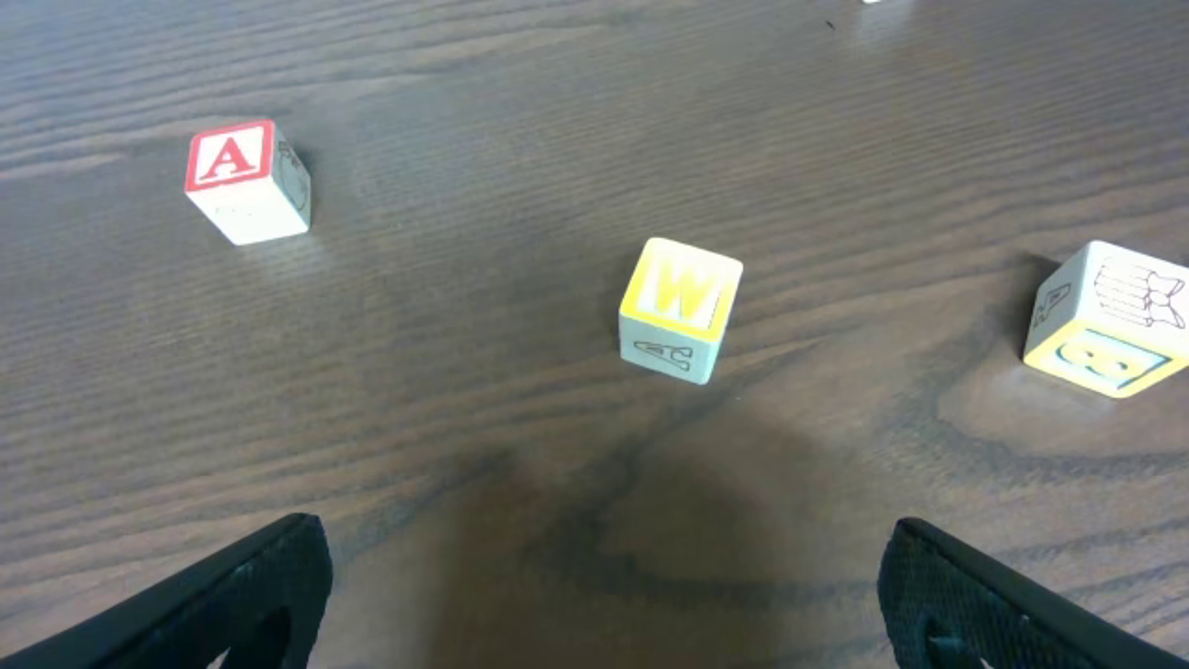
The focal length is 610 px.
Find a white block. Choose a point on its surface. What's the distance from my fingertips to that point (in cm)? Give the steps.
Where the fingertips would meet: at (592, 549), depth ~ 9.5 cm
White block: at (1108, 335), depth ~ 16.6 cm
Forward = object depth - fingertip depth = 16.6 - 9.5 = 7.1 cm
Right of the fingertips ~ 14.3 cm
Down from the fingertips ~ -3.4 cm
Total distance = sqrt(forward**2 + right**2 + down**2) = sqrt(7.1**2 + 14.3**2 + (-3.4)**2) = 16.3 cm
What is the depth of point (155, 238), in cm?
23.4
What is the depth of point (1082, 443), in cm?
18.0
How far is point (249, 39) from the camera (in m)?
0.29
